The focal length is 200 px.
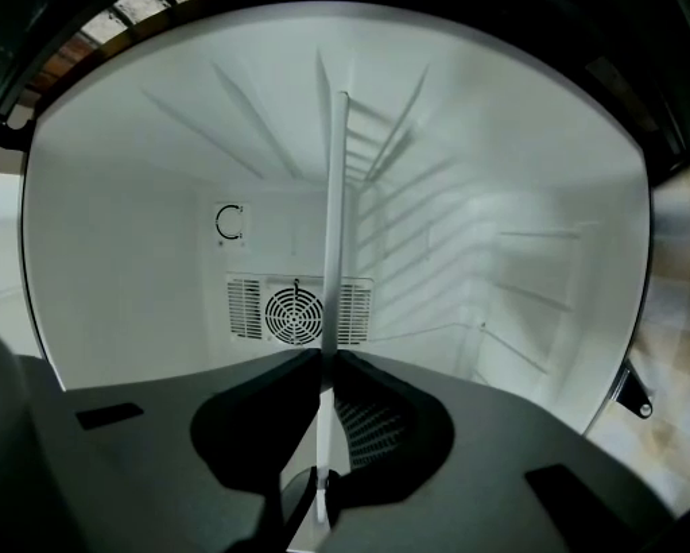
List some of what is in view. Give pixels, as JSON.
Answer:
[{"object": "shelf", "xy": [333, 236]}]

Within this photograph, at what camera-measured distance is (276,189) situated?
0.780 ft

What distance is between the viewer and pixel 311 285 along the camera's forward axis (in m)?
0.269

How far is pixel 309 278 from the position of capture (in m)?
0.268

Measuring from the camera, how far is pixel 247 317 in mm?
276

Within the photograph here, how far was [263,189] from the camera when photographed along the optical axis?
0.236 metres

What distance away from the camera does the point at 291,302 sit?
273mm

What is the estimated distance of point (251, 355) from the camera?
288 mm
